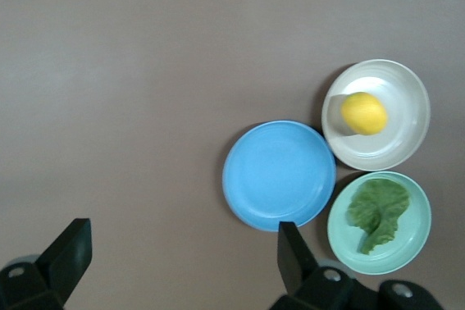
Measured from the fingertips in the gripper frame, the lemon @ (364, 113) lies 26.4 centimetres right, 3.7 centimetres up and 34.5 centimetres forward.
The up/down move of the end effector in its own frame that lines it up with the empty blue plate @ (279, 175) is 7.7 centimetres down.
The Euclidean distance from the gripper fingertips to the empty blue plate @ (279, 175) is 42.4 centimetres.
